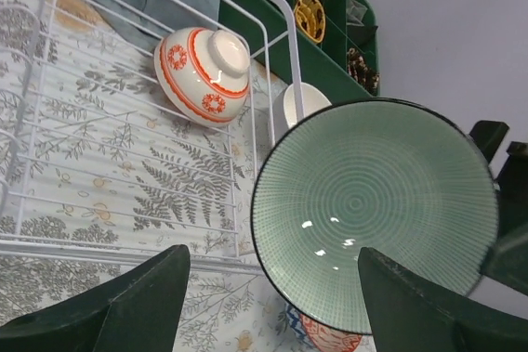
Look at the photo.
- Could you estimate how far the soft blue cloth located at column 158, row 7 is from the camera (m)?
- The soft blue cloth sits about 0.383 metres away.
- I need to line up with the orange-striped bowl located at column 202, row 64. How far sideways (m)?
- Looks like 0.074 metres left.
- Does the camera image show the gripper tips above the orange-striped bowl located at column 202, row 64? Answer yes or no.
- No.
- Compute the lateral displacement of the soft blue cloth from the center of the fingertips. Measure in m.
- Roughly 0.126 metres left for the soft blue cloth.
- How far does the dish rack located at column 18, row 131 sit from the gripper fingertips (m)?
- Roughly 0.262 metres.
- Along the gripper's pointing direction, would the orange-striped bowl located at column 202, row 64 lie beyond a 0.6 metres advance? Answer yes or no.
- no
